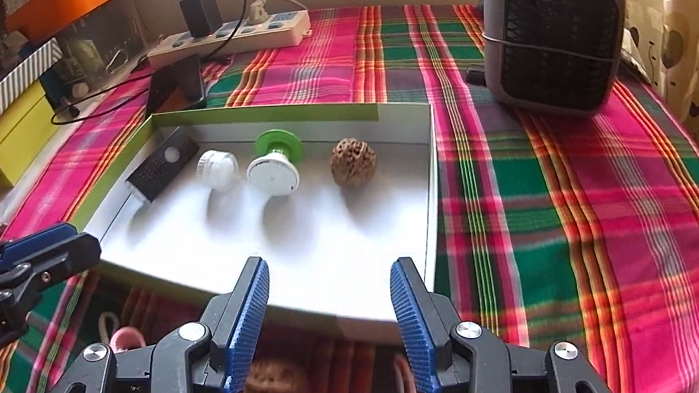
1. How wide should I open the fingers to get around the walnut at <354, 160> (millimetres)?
Roughly 29 mm.
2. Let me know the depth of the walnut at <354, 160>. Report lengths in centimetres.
Close to 20.4 cm.
